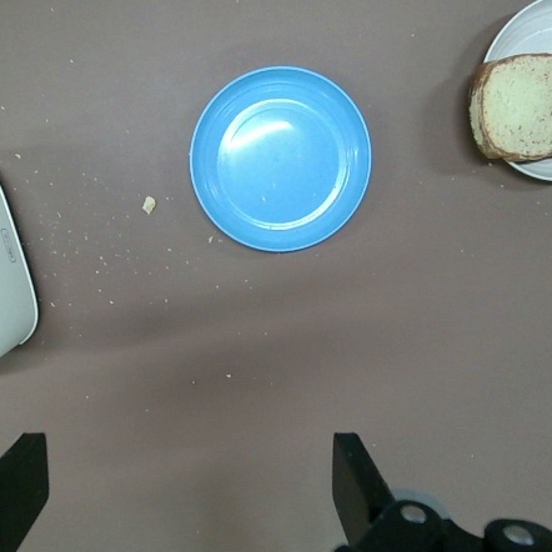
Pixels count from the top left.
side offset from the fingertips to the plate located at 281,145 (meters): right by 0.075
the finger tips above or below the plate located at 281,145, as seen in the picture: below
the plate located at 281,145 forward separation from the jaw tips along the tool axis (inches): 15.3
